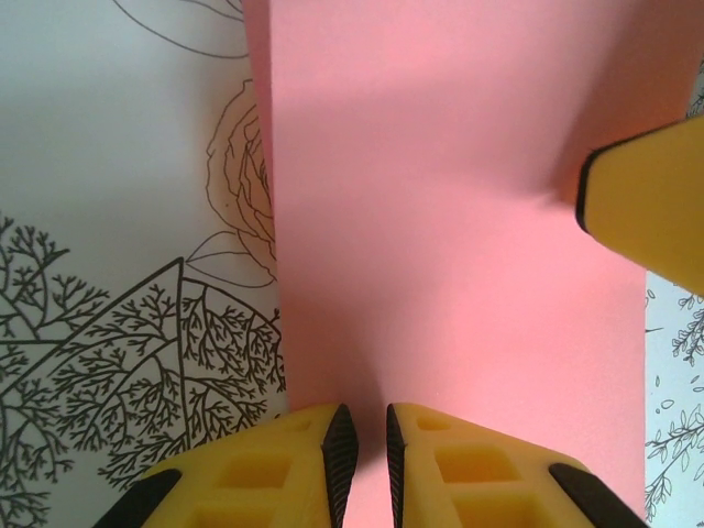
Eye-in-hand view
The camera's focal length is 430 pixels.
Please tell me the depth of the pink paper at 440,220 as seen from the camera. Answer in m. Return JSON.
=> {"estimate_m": 0.091}
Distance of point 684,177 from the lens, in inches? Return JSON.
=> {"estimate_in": 2.3}
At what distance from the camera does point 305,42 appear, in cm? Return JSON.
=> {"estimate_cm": 7.7}
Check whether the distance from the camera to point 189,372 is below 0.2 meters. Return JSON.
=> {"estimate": true}
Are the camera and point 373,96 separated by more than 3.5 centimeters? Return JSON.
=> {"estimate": true}
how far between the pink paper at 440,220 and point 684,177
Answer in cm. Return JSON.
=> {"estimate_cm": 4.2}
